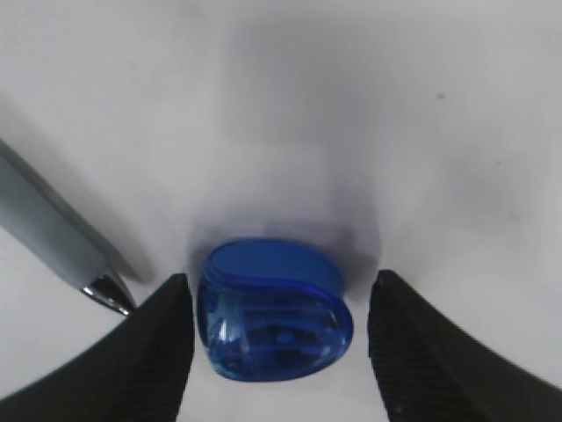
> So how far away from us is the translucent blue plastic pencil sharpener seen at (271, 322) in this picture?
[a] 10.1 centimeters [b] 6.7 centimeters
[a]
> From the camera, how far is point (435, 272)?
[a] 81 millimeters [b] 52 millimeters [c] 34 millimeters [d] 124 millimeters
[d]
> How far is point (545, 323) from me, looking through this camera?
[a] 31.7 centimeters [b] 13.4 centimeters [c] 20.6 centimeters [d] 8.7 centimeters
[b]
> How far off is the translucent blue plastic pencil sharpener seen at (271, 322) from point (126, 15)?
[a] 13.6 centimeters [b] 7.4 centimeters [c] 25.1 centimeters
[b]
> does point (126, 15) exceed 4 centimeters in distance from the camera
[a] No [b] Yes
[b]
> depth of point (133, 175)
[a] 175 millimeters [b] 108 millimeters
[b]
